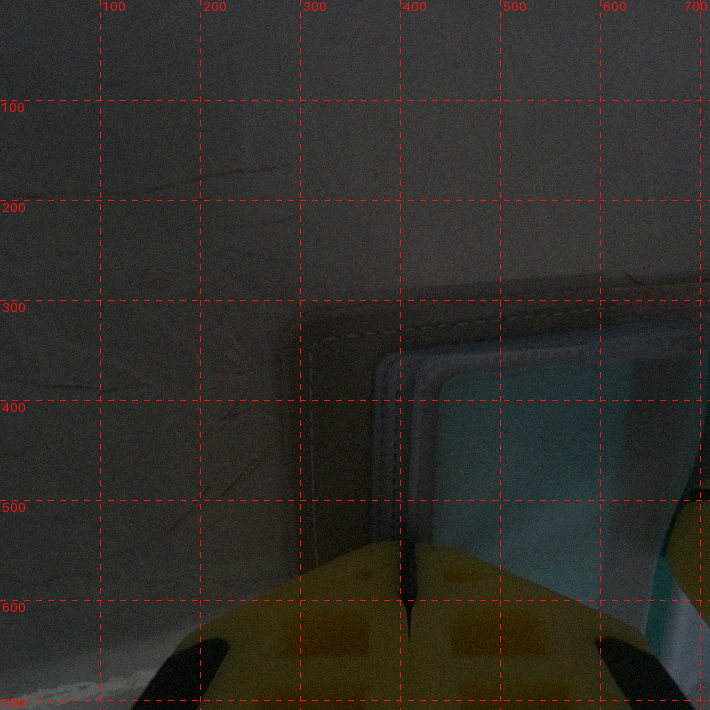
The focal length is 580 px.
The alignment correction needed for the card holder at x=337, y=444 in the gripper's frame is 0.011 m to the left and 0.021 m up.
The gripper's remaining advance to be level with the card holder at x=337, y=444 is 0.006 m.
